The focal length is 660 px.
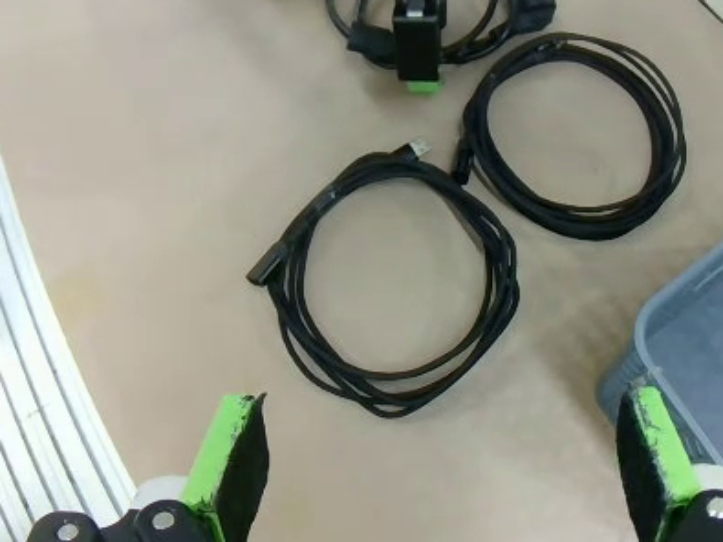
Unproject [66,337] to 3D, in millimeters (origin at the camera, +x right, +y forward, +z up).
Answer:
(-215, 451, -51)

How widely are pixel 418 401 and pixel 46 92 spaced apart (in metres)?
0.42

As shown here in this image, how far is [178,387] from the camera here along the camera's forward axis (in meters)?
0.43

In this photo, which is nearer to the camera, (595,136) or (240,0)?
(595,136)

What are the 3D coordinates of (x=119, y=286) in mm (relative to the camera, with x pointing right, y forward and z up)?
(-176, 462, -13)

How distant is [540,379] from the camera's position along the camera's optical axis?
16.25 inches

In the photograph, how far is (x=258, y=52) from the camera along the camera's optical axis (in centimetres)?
52.5

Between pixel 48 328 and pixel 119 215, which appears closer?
pixel 119 215

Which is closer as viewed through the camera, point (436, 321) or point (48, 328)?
point (436, 321)

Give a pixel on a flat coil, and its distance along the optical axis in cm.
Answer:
(398, 288), 44.4 cm

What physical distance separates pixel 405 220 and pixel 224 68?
20.5 centimetres

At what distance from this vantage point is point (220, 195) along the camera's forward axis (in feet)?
1.57

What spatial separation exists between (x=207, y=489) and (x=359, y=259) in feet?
1.15

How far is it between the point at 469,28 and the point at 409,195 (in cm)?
16.3

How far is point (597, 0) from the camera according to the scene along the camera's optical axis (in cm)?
51.9

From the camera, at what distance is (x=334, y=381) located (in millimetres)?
420

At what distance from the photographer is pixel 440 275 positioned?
17.46 inches

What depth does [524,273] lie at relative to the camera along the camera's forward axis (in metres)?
0.44
